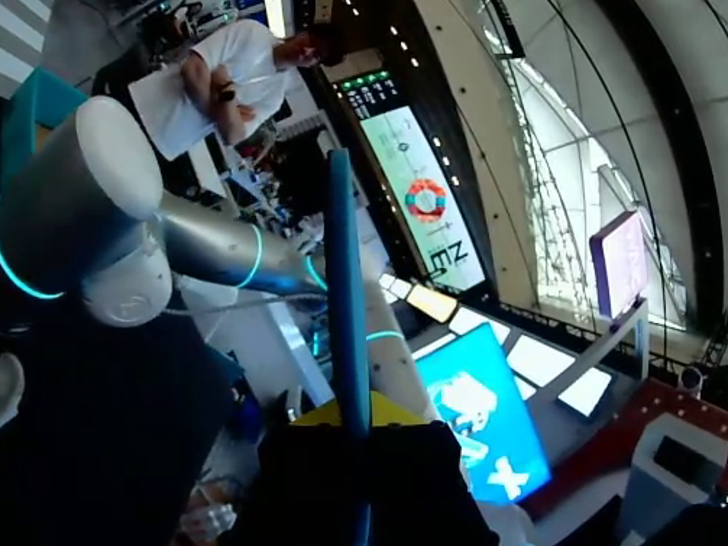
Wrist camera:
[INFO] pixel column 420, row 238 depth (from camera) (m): 6.473
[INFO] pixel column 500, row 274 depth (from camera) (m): 5.896
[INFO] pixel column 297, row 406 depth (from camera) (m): 2.859
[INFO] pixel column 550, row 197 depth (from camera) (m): 4.692
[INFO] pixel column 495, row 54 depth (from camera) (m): 4.111
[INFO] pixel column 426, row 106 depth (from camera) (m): 5.882
